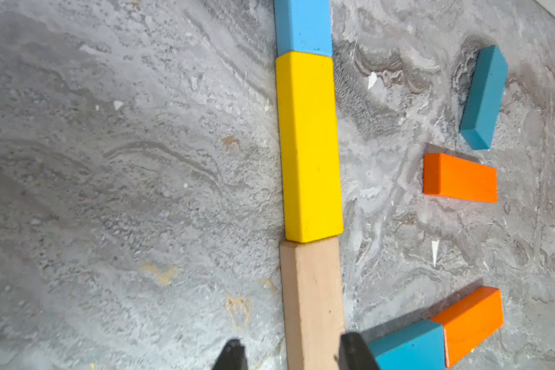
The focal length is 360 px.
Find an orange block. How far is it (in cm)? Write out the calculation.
Pixel: (471, 319)
Edge pixels: (457, 303), (481, 342)
Size in pixels = √((481 − 457)² + (342 − 303)²) = 46 px
Physical size ≈ 3.5 cm
Distance from the camera = focal length × physical size / size in pixels = 360 × 3.5 / 46 = 27.4 cm
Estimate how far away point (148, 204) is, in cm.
14.6
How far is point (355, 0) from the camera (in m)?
0.232
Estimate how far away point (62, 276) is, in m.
0.127
